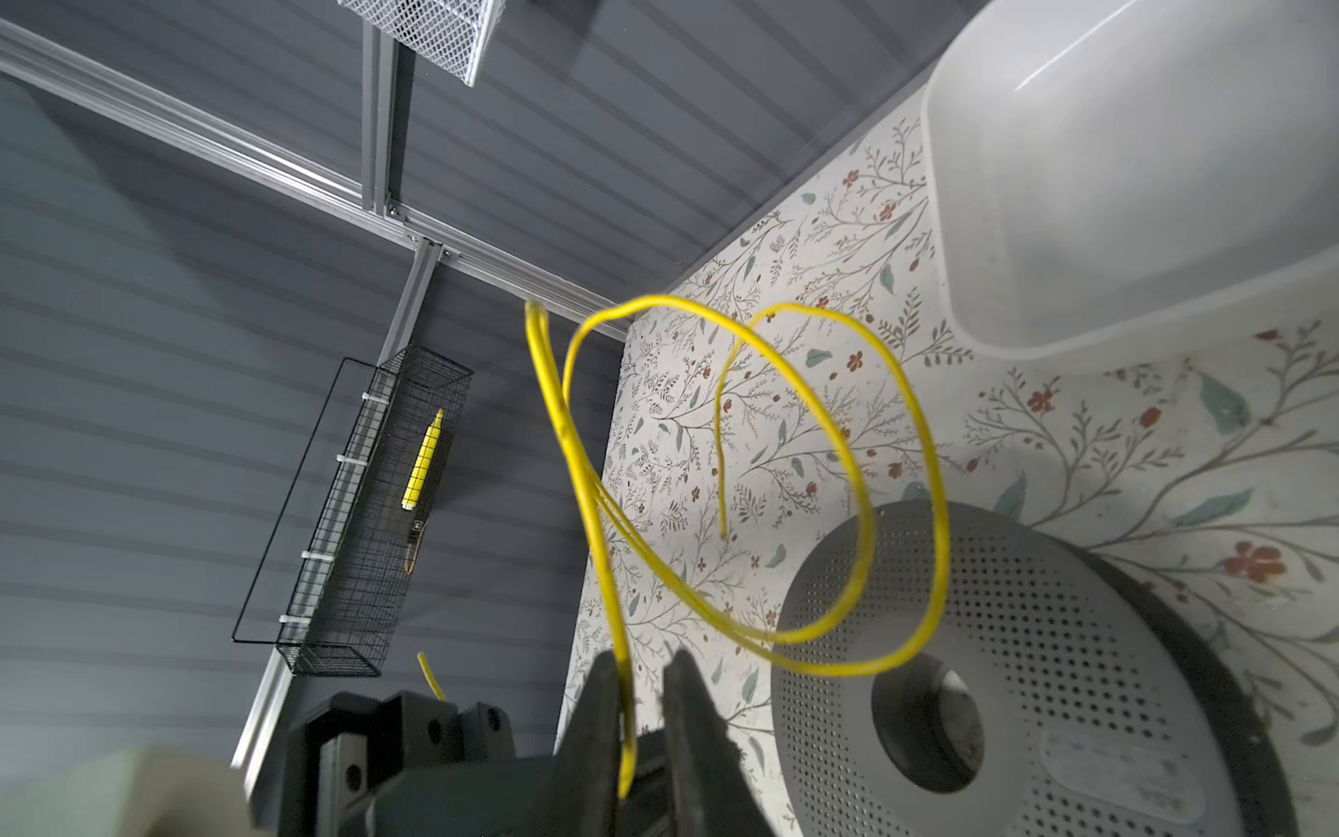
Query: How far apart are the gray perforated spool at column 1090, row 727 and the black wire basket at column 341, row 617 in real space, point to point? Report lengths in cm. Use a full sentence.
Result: Measured in 3D, the distance from the gray perforated spool at column 1090, row 727 to the black wire basket at column 341, row 617 is 74.5cm.
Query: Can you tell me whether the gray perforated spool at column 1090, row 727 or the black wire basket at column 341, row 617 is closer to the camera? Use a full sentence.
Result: Checking the gray perforated spool at column 1090, row 727 against the black wire basket at column 341, row 617, the one with less depth is the gray perforated spool.
